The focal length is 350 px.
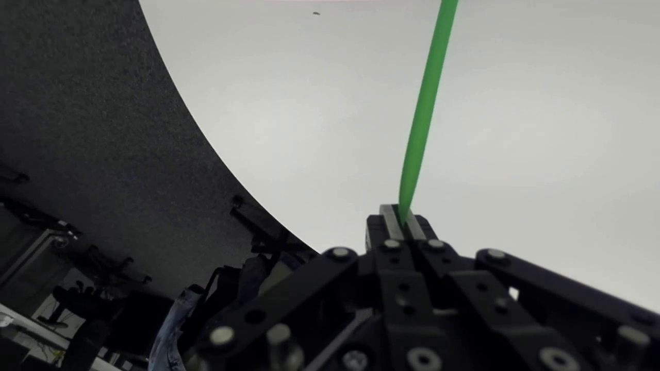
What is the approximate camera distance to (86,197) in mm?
2519

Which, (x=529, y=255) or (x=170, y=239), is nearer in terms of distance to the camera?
(x=529, y=255)

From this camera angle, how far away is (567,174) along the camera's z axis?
424 mm

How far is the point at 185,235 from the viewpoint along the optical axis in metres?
2.519

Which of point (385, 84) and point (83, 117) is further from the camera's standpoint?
point (83, 117)

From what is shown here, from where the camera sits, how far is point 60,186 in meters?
2.515

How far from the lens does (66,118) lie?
6.255ft

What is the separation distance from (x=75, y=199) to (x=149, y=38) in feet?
5.899

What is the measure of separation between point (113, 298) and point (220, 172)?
8.035 feet

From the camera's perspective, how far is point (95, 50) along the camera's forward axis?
149.6 cm

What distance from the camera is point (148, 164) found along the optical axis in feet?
6.563

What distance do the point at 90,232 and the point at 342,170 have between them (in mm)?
3179

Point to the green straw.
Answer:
[425,107]

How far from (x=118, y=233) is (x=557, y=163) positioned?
3.104 m

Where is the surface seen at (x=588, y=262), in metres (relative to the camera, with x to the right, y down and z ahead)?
(0.388, 0.114, 0.520)

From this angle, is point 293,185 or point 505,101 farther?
point 293,185

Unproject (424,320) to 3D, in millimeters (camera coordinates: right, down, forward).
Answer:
(23, 32, 83)

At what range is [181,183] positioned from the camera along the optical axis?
2050mm
